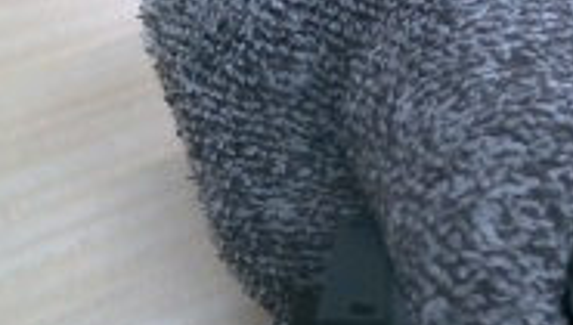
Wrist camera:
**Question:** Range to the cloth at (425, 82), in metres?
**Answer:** It's roughly 0.085 metres from the lens.

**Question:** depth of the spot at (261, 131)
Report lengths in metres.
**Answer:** I'd estimate 0.102 metres.

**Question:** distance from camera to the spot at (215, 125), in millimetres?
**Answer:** 104 millimetres.

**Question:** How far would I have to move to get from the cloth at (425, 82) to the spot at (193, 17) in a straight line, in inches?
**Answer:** The distance is about 1.5 inches.

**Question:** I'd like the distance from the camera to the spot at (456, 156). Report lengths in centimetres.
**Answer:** 7.9 centimetres.

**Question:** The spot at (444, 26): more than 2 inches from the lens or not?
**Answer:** Yes

